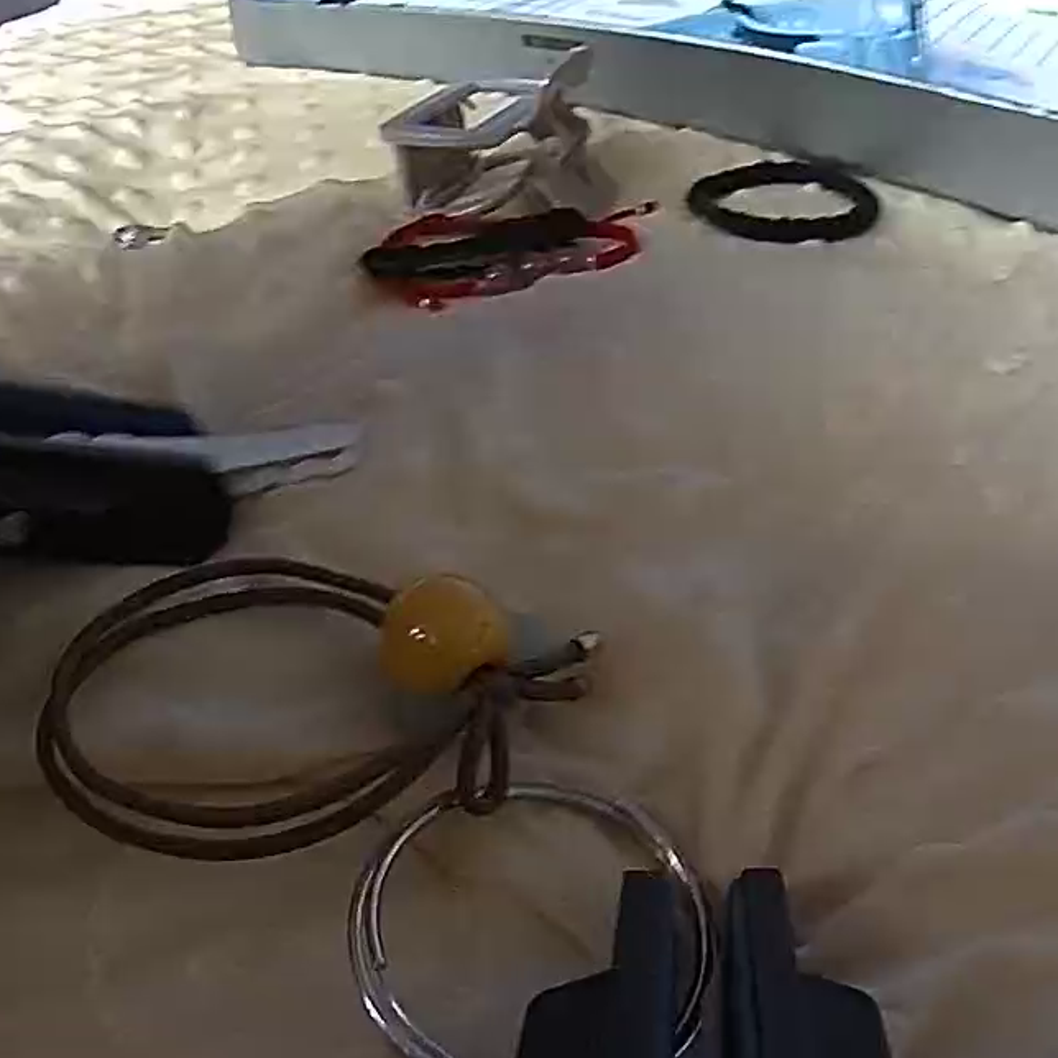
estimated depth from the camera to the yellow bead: 131 millimetres
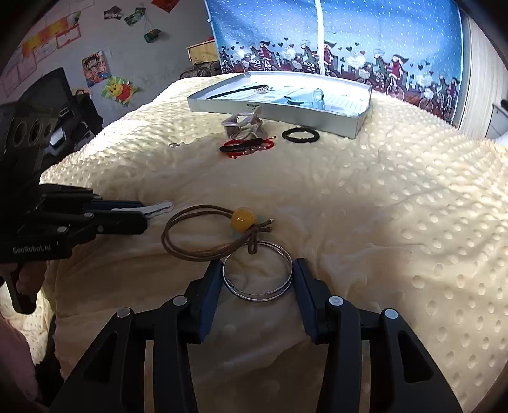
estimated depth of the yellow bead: 130 millimetres
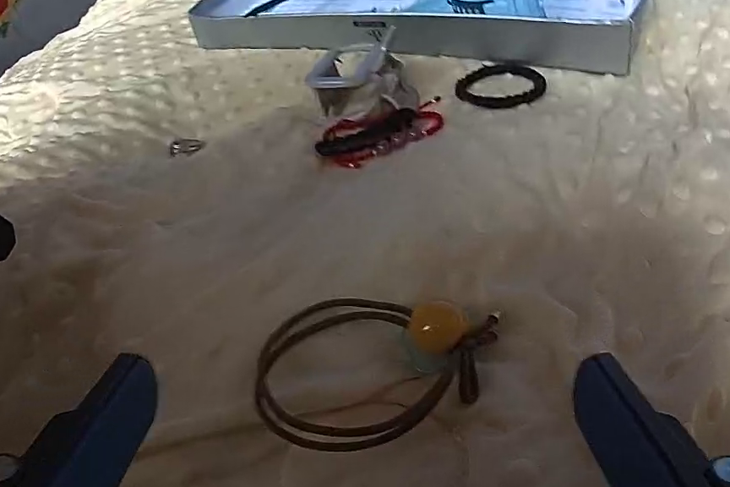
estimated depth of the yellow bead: 149 millimetres
